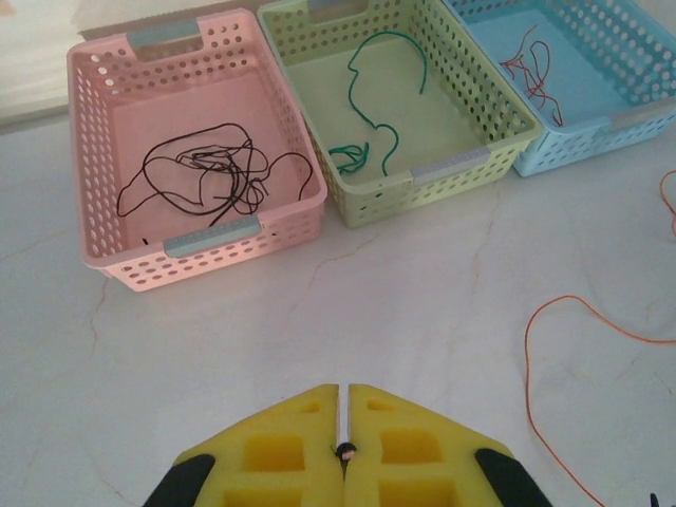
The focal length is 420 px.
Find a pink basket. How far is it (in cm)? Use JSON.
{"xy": [149, 87], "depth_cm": 51.0}
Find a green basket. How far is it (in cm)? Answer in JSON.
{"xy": [463, 129], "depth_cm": 49.9}
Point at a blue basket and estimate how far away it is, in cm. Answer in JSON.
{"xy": [611, 78], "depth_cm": 52.9}
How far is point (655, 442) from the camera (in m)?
0.34
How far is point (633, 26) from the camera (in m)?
0.49
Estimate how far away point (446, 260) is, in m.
0.42
